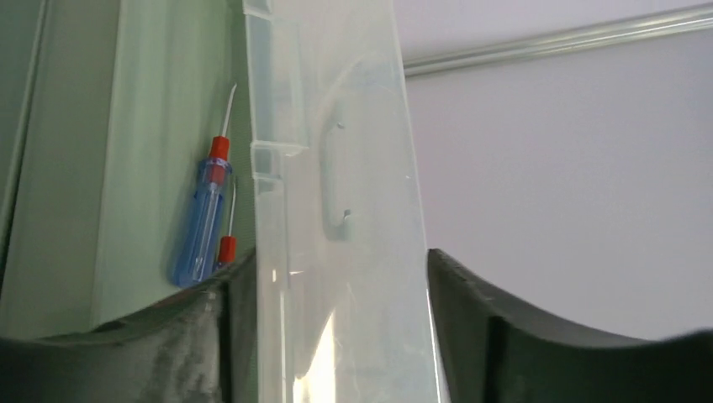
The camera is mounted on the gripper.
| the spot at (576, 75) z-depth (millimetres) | 695 |
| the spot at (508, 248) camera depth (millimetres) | 640 |
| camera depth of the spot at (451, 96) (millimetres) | 747 |
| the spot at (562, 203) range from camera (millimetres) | 639 |
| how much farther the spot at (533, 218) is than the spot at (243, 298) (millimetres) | 533 |
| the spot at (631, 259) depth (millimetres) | 588 |
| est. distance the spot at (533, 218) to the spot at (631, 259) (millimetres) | 160 |
